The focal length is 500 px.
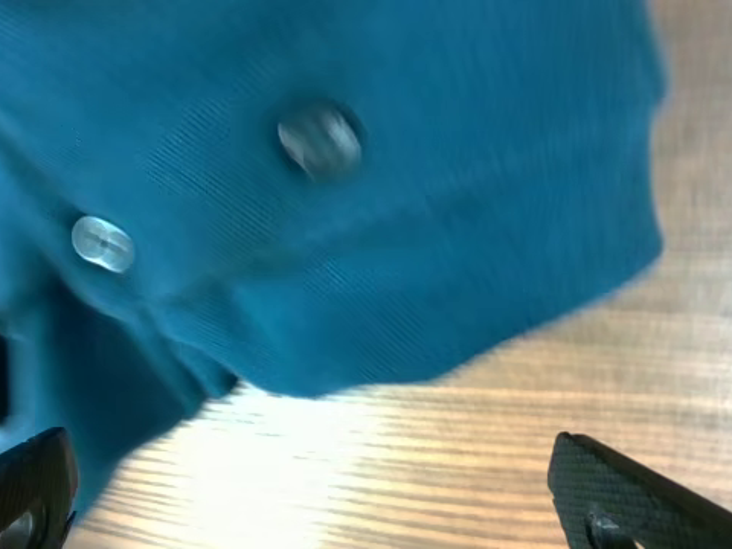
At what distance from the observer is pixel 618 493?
0.079 metres

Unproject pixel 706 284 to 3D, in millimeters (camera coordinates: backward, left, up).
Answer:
(-152, -99, -3)

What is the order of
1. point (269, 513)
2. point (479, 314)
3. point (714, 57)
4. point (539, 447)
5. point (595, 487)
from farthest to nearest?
point (269, 513), point (539, 447), point (479, 314), point (714, 57), point (595, 487)

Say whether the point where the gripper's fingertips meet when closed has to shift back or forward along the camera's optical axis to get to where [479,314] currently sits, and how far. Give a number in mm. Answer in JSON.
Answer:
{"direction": "forward", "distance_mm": 71}

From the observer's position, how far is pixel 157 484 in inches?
10.37

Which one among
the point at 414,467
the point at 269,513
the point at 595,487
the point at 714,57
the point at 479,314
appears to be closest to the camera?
the point at 595,487

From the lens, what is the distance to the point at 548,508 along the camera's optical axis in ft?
0.648

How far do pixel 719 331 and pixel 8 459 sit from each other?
0.181m

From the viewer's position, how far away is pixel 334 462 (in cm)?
22.0

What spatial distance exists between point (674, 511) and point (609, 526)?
0.060 ft

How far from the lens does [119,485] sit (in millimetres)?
274

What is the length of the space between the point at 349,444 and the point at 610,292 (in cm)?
12.0

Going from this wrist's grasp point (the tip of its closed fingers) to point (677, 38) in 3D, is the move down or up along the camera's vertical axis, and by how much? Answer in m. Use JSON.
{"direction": "up", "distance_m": 0.094}

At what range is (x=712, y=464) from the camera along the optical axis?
173 mm

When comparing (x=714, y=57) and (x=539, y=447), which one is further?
(x=539, y=447)

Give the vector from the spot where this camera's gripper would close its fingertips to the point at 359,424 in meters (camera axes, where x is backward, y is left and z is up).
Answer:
(-0.113, -0.005, -0.028)

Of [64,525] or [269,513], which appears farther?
[269,513]

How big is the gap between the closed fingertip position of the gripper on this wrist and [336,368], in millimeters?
85

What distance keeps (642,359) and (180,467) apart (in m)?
0.218

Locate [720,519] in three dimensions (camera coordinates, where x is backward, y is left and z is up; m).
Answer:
(-0.066, -0.044, -0.031)

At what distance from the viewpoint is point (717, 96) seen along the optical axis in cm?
13.4

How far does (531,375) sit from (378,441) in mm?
70

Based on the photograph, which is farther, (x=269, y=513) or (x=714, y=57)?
(x=269, y=513)

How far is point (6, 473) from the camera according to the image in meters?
0.069

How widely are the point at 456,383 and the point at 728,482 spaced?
92 mm

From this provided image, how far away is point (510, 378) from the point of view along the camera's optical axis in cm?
18.0

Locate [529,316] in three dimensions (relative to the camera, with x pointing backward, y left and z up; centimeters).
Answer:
(-16.6, -5.3, -1.4)
